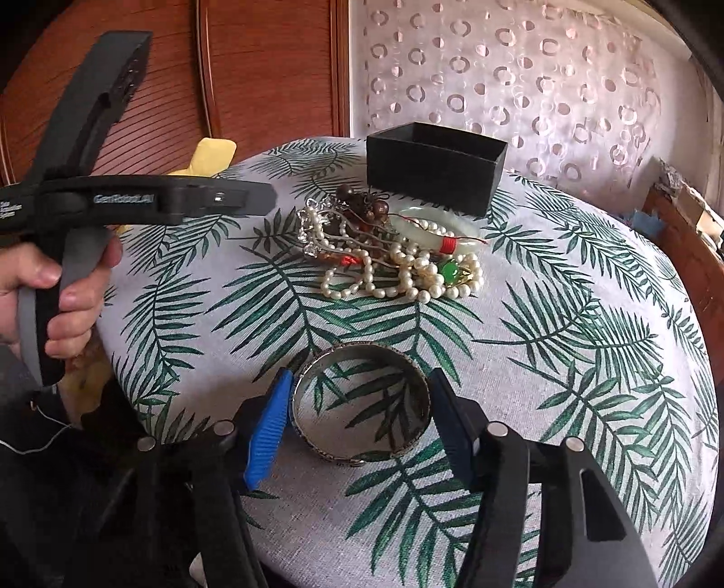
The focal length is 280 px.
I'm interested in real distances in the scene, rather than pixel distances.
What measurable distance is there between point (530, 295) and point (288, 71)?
1.22 meters

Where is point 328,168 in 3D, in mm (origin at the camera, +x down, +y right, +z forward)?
(-177, -42, 330)

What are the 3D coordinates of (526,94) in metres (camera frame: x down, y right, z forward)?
(-1.445, 1.139, 1.230)

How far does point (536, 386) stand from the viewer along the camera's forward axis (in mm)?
121

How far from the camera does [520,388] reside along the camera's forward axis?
0.12 metres

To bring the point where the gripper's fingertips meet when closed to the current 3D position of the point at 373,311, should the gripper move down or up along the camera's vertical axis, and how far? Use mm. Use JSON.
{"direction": "up", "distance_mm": 33}

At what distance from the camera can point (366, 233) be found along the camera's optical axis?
196 millimetres

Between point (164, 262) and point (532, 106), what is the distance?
7.160ft

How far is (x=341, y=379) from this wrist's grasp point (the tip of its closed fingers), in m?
0.01

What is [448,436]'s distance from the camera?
8.4 centimetres

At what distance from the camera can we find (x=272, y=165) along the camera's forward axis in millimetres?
358

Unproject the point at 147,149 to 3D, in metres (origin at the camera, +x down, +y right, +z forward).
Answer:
(-0.468, -0.643, 0.553)

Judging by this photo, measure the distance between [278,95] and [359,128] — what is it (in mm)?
1457

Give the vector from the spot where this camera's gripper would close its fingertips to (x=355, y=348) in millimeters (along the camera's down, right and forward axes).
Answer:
(-15, -4, 5)

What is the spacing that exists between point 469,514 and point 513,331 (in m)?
0.10

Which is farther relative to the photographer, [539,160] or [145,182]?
[539,160]

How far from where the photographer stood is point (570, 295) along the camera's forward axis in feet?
0.54

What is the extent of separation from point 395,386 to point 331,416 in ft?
0.11

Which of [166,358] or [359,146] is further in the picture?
[359,146]

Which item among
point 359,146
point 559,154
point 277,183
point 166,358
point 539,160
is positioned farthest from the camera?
point 539,160

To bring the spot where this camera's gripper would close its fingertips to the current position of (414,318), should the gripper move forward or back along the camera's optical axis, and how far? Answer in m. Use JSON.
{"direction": "forward", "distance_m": 0.026}

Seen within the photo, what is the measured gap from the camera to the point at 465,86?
1.43 metres

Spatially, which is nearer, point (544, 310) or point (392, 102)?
point (544, 310)

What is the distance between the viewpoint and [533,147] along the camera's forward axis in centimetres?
147.4

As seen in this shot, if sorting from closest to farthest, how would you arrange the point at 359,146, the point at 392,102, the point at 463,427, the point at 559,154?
the point at 463,427 < the point at 359,146 < the point at 559,154 < the point at 392,102

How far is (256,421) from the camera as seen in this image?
0.252 feet

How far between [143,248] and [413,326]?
0.925ft
